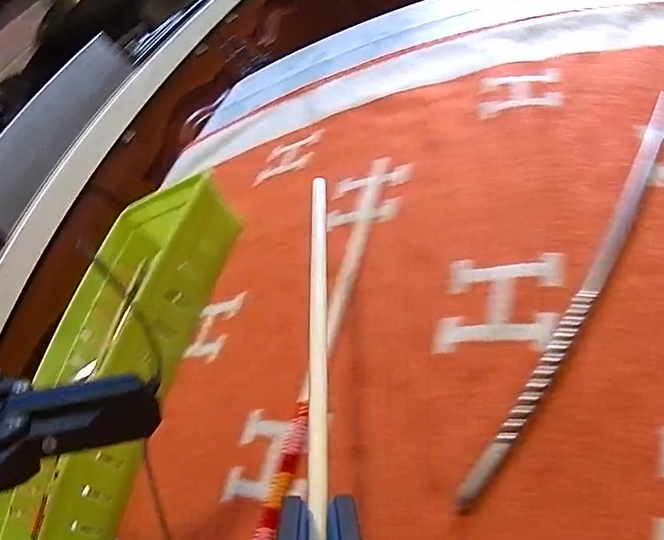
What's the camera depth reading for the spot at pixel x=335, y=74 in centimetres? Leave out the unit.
41.4
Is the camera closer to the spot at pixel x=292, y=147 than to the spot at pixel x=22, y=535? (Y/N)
N
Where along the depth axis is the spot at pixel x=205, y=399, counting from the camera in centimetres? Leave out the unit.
23.8
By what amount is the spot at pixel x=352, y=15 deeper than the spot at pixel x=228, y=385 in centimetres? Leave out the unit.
84.6
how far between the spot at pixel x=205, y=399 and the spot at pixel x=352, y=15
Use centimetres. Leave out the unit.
111.0
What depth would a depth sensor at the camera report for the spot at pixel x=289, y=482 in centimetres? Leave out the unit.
17.4
